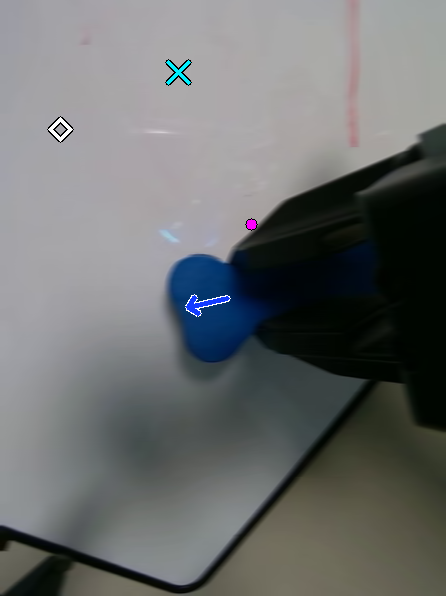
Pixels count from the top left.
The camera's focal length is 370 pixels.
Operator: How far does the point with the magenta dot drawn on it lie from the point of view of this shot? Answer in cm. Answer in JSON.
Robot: {"answer_cm": 15.2}
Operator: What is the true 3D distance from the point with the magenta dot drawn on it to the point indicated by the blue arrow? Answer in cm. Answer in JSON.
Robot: {"answer_cm": 5.0}
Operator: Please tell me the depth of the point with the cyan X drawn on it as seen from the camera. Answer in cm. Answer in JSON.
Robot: {"answer_cm": 13.7}
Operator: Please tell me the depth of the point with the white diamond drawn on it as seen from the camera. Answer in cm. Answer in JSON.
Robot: {"answer_cm": 13.2}
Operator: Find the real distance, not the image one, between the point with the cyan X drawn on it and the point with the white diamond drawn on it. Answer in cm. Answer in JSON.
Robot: {"answer_cm": 4.9}
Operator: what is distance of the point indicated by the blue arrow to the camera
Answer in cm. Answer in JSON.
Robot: {"answer_cm": 12.5}
